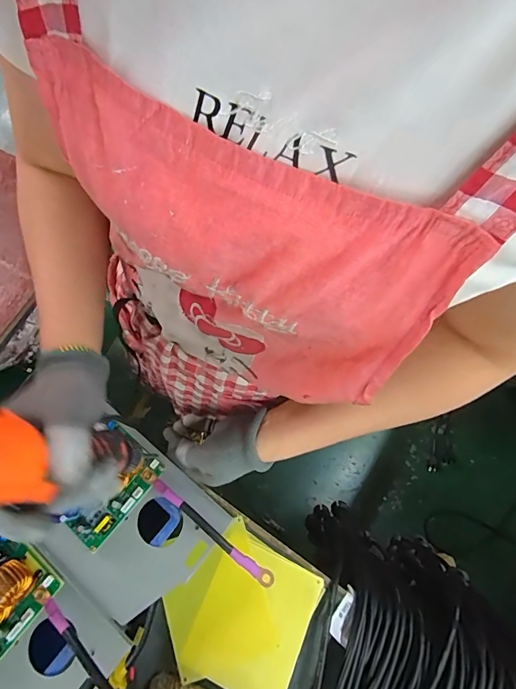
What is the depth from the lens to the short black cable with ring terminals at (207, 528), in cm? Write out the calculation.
Edge pixels: (152, 480), (273, 584)
True span across the view ≈ 18.5 cm
Span in the image = √((273 - 152)² + (584 - 480)²) = 160 px
Focal length ≈ 400 px
Depth = focal length × true span / span in the image = 400 × 18.5 / 160 = 46.2 cm
